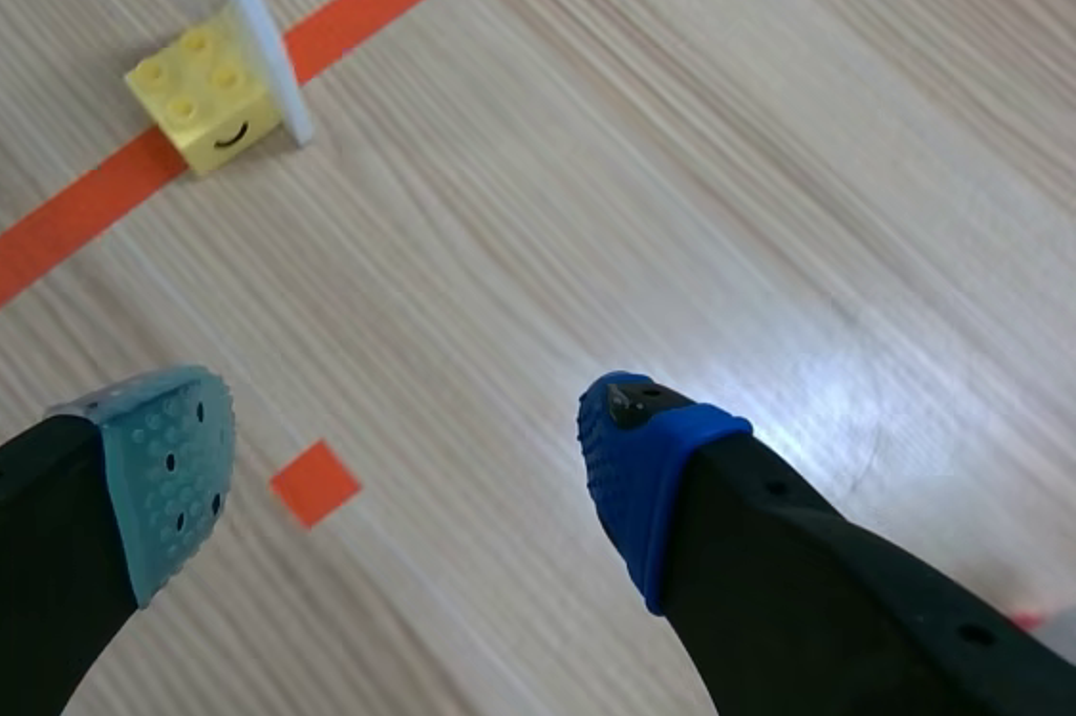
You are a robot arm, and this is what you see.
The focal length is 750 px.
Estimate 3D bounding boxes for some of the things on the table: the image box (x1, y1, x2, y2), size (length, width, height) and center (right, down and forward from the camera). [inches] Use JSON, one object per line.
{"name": "yellow toy block", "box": [124, 13, 281, 174], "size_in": [1.4, 1.4, 0.9], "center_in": [-4.0, -3.2, 9.0]}

